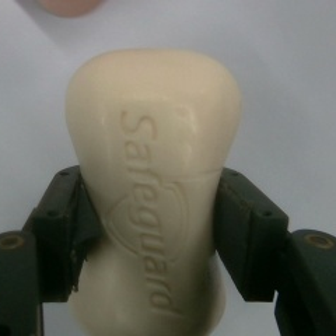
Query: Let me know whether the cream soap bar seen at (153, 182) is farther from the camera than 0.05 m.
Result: Yep
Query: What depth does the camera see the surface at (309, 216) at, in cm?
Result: Approximately 15.8 cm.
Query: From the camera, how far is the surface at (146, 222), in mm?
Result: Estimated at 83 mm.
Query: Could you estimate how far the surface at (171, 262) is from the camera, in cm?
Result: 8.6 cm or so.
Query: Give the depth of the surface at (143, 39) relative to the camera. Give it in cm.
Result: 13.7 cm.
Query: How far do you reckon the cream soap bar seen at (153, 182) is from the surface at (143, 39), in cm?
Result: 8.3 cm
